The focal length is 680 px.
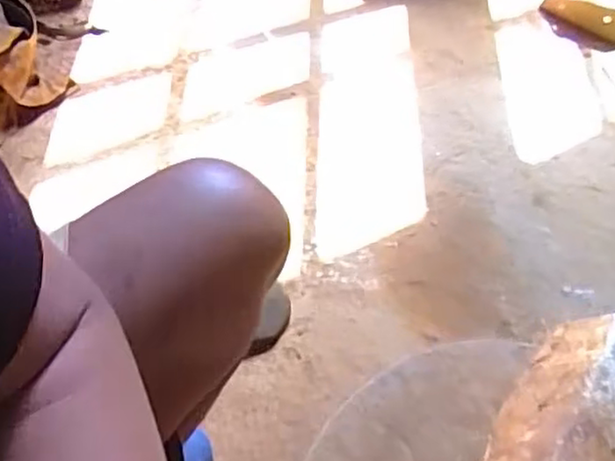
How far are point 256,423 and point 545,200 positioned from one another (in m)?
0.554

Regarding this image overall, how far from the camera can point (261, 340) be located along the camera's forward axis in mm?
861

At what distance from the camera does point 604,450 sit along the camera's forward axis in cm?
47.9

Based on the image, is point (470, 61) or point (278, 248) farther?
point (470, 61)

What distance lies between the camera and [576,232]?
3.467ft

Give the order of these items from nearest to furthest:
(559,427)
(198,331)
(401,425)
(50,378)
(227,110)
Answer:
(50,378) → (198,331) → (559,427) → (401,425) → (227,110)

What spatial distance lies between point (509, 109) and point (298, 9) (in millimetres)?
392

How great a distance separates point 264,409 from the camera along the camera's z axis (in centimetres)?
83.8

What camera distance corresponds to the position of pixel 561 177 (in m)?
1.096

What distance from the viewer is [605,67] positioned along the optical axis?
1.218 m

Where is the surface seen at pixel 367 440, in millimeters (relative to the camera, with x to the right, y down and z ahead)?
(43, 159, 564)

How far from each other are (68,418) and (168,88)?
2.619ft

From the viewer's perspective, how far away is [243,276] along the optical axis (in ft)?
1.400

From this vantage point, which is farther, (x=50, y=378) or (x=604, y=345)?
(x=604, y=345)

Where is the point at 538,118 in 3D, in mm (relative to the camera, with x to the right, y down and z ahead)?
(374, -190, 1138)

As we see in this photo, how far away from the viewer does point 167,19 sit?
108.9cm

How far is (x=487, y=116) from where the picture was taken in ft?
3.681

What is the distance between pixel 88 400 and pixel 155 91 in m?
0.780

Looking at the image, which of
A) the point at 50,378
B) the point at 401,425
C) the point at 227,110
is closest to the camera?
the point at 50,378

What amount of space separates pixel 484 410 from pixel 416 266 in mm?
379

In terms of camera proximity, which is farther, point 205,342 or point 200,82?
point 200,82

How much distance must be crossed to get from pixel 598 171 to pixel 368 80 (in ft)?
1.270

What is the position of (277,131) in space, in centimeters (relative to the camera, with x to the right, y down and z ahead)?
(-4.9, -15.4, 101.9)
